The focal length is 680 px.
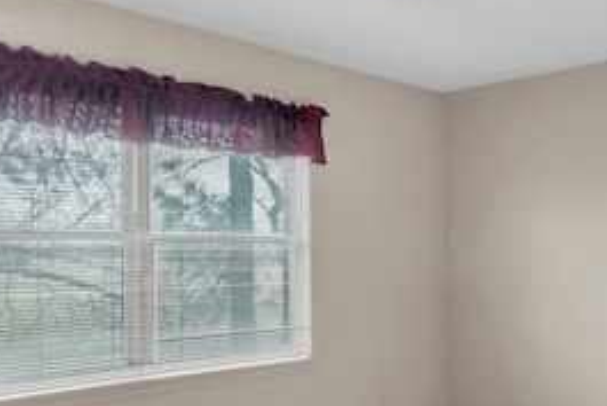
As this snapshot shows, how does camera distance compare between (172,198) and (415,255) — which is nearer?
(172,198)

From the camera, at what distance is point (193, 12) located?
3.50m

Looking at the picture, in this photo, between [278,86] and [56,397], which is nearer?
[56,397]

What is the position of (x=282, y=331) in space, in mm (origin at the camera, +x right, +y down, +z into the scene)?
(-97, 757, 4036)

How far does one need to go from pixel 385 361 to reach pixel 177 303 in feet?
4.78

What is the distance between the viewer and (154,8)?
3481 mm

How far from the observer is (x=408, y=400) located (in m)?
4.47

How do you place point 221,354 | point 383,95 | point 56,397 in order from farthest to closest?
point 383,95
point 221,354
point 56,397

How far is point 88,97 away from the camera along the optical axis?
3341 mm

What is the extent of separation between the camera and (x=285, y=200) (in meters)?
4.10

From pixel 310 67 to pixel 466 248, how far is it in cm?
161

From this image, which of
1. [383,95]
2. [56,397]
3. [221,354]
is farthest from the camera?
[383,95]

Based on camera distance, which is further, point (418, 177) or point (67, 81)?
point (418, 177)

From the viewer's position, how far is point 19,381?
3.21 metres

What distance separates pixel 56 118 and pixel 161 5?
0.71 metres

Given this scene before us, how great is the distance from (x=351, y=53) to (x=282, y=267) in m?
1.31

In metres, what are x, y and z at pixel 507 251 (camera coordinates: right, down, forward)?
(1.35, 0.32, 4.31)

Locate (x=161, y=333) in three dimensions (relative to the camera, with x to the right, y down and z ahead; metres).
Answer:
(-0.68, 0.67, 3.61)

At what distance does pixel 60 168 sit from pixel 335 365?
6.16 feet

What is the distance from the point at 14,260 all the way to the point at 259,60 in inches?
63.8

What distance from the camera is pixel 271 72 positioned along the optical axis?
400 cm

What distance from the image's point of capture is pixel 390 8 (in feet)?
10.6

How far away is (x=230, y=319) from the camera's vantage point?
3.85 m
